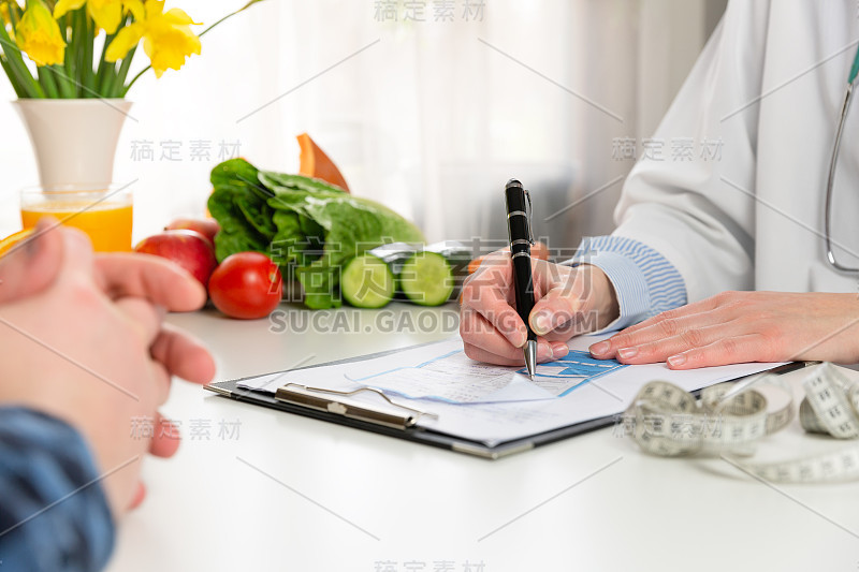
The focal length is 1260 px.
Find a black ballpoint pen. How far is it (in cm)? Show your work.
Position in the image: (521, 261)
Opposite edges: (514, 179), (532, 379)
Size in the image = sqrt((532 - 514)^2 + (379 - 179)^2) = 201 px
Real size: about 12.4 cm
Distance from the camera = focal length * real size / size in the image = 1260 * 12.4 / 201 = 77.7 cm
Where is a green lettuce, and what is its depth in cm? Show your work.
Position in the image: (299, 225)
Opposite edges: (208, 200), (423, 240)
Size in the image = sqrt((423 - 208)^2 + (240 - 200)^2) = 219 px
Real size: about 18.1 cm
Distance from the camera = focal length * real size / size in the image = 1260 * 18.1 / 219 = 104.1 cm
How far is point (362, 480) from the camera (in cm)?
59.5
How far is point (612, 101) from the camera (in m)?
1.227
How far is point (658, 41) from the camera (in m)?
1.178
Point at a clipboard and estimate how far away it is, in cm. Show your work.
Position in the image: (401, 415)
Opposite edges: (207, 390), (813, 364)
Size in the image = sqrt((813 - 207)^2 + (390 - 364)^2) = 607 px
Real size: about 31.9 cm
Distance from the camera = focal length * real size / size in the image = 1260 * 31.9 / 607 = 66.2 cm
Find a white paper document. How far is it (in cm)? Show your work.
Position in the image: (496, 387)
Opposite edges: (238, 383), (771, 366)
Size in the image = sqrt((771 - 238)^2 + (383 - 366)^2) = 533 px
Real size: about 30.1 cm
Distance from the camera = focal length * real size / size in the image = 1260 * 30.1 / 533 = 71.2 cm
